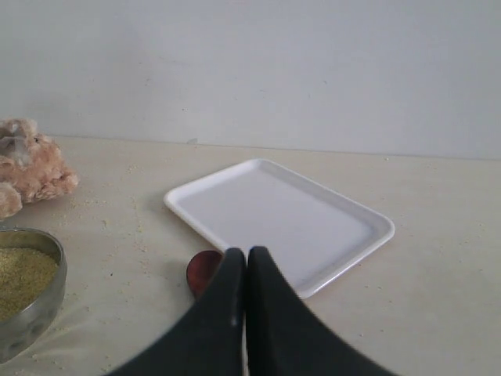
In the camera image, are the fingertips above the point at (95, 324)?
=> yes
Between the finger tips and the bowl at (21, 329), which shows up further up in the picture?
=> the finger tips
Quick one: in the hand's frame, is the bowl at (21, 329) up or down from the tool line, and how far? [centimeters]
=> 14.6 centimeters down
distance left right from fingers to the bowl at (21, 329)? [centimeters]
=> 17.3 centimeters left
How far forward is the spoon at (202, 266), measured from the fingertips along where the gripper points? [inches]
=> 9.2 inches
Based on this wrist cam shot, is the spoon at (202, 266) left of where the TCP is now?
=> yes
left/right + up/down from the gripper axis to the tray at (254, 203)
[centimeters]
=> 1.3 centimeters right / 15.4 centimeters down
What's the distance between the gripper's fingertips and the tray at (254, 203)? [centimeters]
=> 41.2 centimeters
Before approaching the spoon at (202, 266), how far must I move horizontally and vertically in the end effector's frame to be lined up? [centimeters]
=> 4.4 centimeters left / 15.5 centimeters down
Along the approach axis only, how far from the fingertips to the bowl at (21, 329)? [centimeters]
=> 13.9 centimeters
